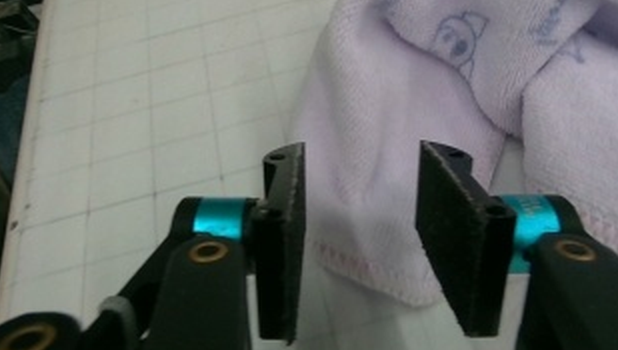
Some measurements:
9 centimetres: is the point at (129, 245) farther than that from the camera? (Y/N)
Y
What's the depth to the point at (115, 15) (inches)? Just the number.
7.9
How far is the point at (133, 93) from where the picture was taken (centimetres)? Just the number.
17.3
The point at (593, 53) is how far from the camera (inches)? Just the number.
5.7
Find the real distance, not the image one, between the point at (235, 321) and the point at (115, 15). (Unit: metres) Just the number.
0.188
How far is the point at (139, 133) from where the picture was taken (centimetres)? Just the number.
16.2
